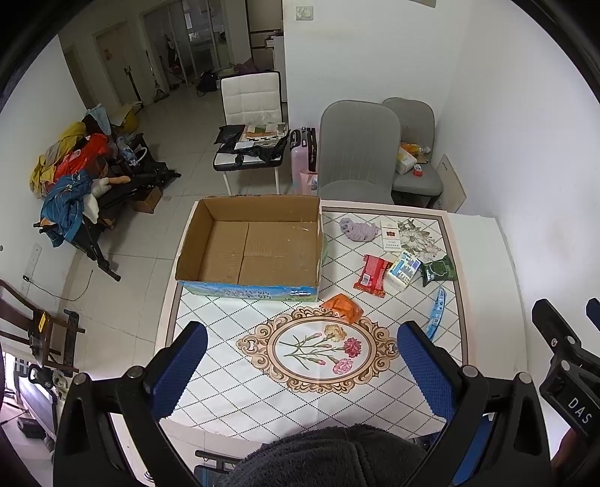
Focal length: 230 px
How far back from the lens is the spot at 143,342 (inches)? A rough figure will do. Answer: 45 inches
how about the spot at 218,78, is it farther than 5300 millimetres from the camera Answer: nope
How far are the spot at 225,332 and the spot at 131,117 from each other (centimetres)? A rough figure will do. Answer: 379 centimetres
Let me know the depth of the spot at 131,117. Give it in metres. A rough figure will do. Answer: 2.31 metres
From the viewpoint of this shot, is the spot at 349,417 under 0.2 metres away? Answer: nope
